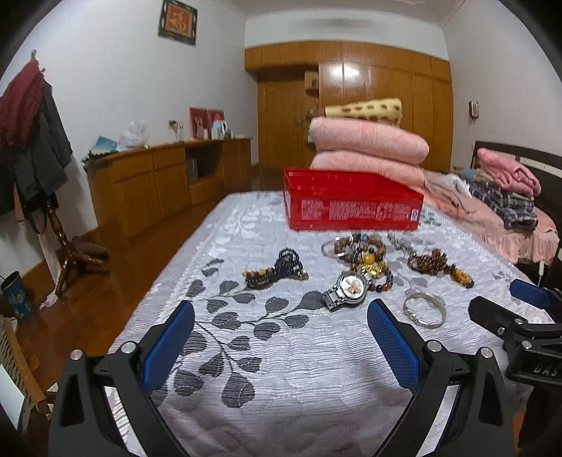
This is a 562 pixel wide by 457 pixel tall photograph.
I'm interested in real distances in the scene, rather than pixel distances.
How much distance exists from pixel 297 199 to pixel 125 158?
4.599ft

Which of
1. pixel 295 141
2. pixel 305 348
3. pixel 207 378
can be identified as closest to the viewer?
pixel 207 378

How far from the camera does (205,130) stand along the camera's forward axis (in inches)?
80.25

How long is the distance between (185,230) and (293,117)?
3.064 m

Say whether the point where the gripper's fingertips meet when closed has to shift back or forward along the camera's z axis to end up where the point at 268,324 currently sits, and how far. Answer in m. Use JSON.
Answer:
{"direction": "forward", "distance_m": 0.035}

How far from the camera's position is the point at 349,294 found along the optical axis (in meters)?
0.180

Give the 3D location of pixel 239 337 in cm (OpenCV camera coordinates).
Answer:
(-3.2, 7.5, 15.2)

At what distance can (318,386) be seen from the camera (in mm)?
114

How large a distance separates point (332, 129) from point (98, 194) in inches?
65.05

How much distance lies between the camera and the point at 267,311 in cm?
18.0

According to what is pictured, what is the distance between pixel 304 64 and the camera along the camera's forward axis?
262.9cm

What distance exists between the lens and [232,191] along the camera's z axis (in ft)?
7.736

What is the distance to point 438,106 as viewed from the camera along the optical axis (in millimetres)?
2247

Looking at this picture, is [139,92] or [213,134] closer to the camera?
[139,92]

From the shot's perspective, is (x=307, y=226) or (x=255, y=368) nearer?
(x=255, y=368)

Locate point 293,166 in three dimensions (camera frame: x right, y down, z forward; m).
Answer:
(0.222, -1.362, 3.883)

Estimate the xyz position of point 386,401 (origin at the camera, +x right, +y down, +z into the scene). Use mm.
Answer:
(67, 103, 96)

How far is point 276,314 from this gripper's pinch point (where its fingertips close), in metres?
0.056

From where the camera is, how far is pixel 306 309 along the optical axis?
0.604 feet

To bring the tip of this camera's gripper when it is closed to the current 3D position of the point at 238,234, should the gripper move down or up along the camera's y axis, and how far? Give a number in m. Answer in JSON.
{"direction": "up", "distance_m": 0.042}

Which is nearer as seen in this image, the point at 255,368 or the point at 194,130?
the point at 255,368

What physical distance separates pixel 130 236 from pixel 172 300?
4.768 feet

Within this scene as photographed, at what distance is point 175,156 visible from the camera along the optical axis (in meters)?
1.544

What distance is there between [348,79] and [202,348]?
12.082ft

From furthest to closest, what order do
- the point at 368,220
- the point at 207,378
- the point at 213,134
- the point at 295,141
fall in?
the point at 295,141 > the point at 213,134 > the point at 368,220 > the point at 207,378

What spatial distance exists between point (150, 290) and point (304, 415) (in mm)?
191

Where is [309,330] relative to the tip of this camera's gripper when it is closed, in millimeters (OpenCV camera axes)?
(23, 38, 31)
